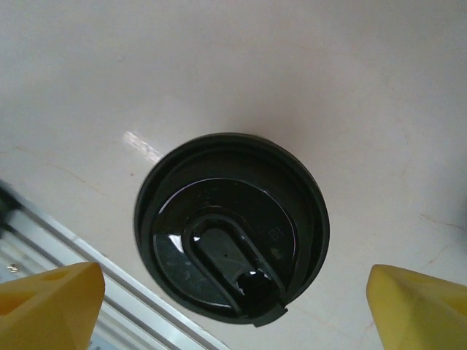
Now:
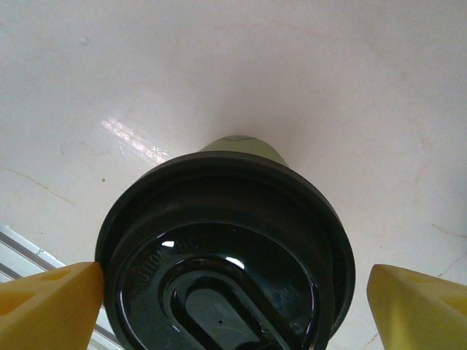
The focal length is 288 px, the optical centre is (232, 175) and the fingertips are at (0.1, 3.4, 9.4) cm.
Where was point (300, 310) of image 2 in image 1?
[284, 247]
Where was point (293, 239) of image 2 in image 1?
[276, 191]
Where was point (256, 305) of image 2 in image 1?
[251, 240]
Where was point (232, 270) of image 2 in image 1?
[234, 214]
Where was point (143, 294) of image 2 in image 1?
[169, 234]
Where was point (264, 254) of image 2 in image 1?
[257, 202]
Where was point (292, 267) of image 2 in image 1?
[278, 212]
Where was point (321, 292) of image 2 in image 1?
[299, 228]
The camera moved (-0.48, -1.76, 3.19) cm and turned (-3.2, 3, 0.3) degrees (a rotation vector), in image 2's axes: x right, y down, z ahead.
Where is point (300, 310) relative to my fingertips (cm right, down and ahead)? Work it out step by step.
In image 1: (284, 247)
Lens distortion: small
With the camera's turn undone = (284, 247) rotated by (3.2, -3, -0.3) degrees = (268, 229)
Disparity in y = 229 - 310 = -81 px
Pixels from centre = 229 - 175 = 54 px
Depth = (focal length · move down - pixels from centre · move ahead) / disparity = (288 · (-1.76) - 54 · 3.19) / (-81) = (-506.88 - 172.26) / (-81) = -679.14 / (-81) = 8.4 cm
Right of the camera = (x - centre x) · depth / focal length = (300 - 232) · 8.4 / 288 = 2.0 cm
Down from the camera = (y - centre y) · depth / focal length = (310 - 175) · 8.4 / 288 = 3.9 cm
Offset = (right, down, depth) - fingertips = (2.0, 3.9, 8.4) - (0.1, 3.4, 9.4) = (1.9, 0.5, -1.0) cm
Is that point where the fingertips would close? yes
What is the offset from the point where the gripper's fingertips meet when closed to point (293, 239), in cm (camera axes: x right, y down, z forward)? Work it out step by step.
In image 1: (276, 191)
Lens distortion: small
With the camera's turn undone = (276, 191) rotated by (3.2, -3, -0.3) degrees = (261, 175)
Disparity in y = 175 - 239 = -64 px
Pixels from centre = 175 - 175 = 0 px
Depth = (focal length · move down - pixels from centre · move ahead) / disparity = (288 · (-1.76) - 0 · 3.19) / (-64) = (-506.88 - 0) / (-64) = -506.88 / (-64) = 7.9 cm
Right of the camera = (x - centre x) · depth / focal length = (293 - 232) · 7.9 / 288 = 1.7 cm
Down from the camera = (y - centre y) · depth / focal length = (239 - 175) · 7.9 / 288 = 1.8 cm
Offset = (right, down, depth) - fingertips = (1.7, 1.8, 7.9) - (0.1, 3.4, 9.4) = (1.6, -1.6, -1.5) cm
Is that point where the fingertips would close? no
